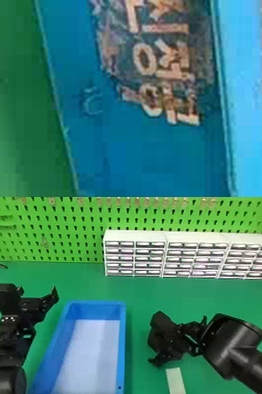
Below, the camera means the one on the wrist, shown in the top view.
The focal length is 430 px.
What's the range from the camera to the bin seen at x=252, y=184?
Its depth is about 15.3cm.
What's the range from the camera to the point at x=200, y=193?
Its depth is about 18.3cm.
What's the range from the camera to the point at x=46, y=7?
Its depth is about 19.0cm.
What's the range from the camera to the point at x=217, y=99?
Its depth is about 16.1cm.
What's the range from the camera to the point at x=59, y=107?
Its depth is about 20.3cm.
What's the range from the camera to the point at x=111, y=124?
Its depth is about 21.3cm.
